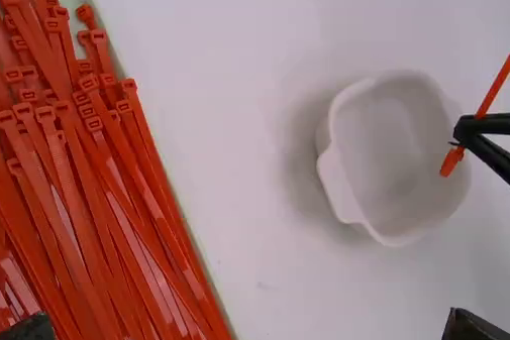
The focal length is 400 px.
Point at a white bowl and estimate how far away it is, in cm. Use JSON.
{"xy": [382, 139], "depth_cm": 40.2}
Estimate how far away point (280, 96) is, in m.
0.340
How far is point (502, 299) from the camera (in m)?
0.478
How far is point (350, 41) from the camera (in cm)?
41.1
